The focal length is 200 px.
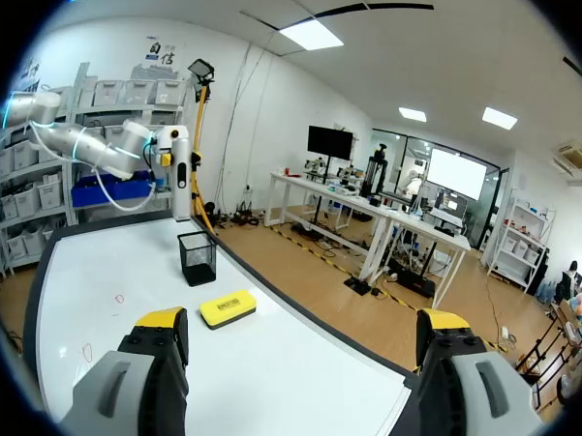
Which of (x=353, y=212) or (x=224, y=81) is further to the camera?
(x=353, y=212)

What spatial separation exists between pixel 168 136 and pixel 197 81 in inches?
66.02

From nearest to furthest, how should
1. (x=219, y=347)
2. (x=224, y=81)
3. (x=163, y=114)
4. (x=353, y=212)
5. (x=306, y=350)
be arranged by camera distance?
1. (x=219, y=347)
2. (x=306, y=350)
3. (x=163, y=114)
4. (x=224, y=81)
5. (x=353, y=212)

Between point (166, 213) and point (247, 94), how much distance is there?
2434mm

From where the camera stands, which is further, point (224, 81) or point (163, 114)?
point (224, 81)

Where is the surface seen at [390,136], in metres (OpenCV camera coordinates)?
(2.822, -2.363, 5.028)

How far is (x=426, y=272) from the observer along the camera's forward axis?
220.5 centimetres

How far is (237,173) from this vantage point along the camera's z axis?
9.364 ft

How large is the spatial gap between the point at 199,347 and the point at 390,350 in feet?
4.515

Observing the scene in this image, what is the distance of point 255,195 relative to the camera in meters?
3.226

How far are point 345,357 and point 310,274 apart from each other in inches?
65.58

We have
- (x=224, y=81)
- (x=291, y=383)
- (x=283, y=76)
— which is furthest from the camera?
(x=283, y=76)

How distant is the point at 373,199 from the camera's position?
181.9 centimetres

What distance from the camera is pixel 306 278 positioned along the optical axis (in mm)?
1840

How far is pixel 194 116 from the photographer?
2088 millimetres

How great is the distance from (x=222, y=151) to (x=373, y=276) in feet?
7.881

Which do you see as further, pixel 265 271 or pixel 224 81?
pixel 224 81

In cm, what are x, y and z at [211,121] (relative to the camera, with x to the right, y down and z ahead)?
(-102.7, -123.9, 227.0)

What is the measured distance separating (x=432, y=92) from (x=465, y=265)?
304.7 centimetres

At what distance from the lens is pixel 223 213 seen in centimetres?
289.9

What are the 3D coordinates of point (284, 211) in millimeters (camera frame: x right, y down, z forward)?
(-100, -100, 3003)

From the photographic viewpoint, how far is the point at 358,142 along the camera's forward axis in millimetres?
4964

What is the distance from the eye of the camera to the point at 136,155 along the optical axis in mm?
455
